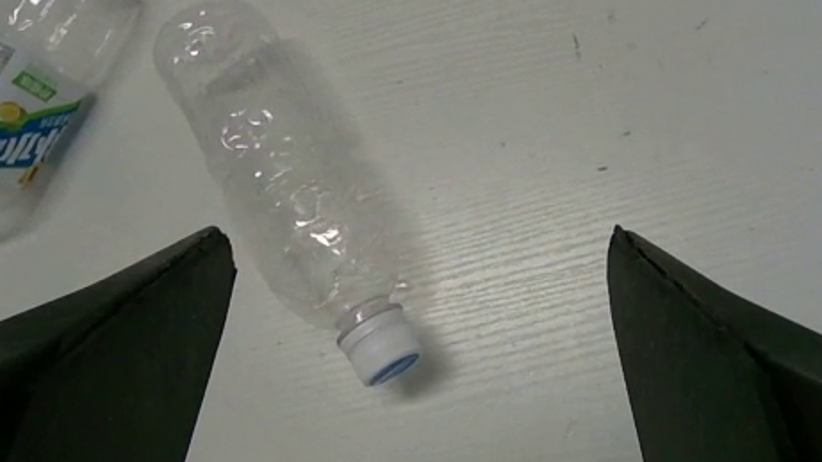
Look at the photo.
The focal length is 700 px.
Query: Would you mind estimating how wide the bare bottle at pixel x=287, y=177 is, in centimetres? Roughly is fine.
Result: 8 cm or so.
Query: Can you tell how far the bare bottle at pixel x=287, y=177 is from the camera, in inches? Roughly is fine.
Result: The camera is 14 in from the bare bottle at pixel x=287, y=177.
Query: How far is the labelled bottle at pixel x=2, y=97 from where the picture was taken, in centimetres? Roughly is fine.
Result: Its depth is about 37 cm.
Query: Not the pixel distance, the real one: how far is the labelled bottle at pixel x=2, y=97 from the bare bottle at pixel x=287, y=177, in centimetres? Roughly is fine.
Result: Around 16 cm.
